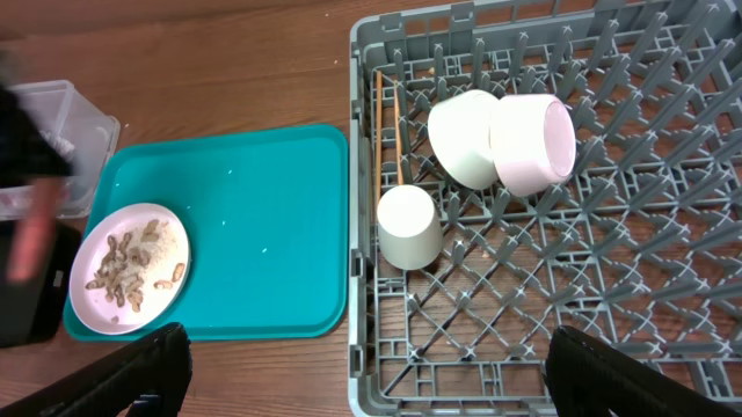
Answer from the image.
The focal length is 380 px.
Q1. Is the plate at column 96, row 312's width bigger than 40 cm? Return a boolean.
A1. False

